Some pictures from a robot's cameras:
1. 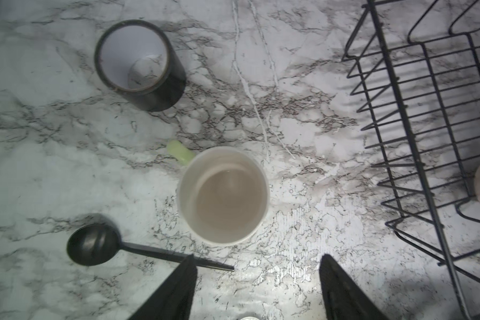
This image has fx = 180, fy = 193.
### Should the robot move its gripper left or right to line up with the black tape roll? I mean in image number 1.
left

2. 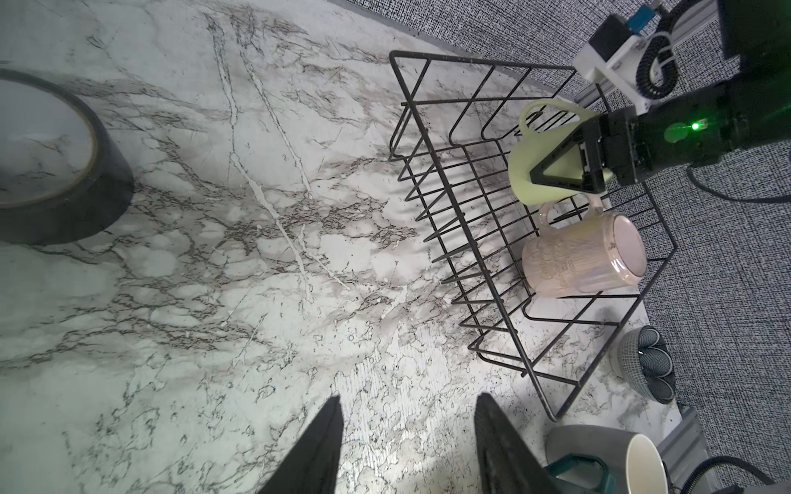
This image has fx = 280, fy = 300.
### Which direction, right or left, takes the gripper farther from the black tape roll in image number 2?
right

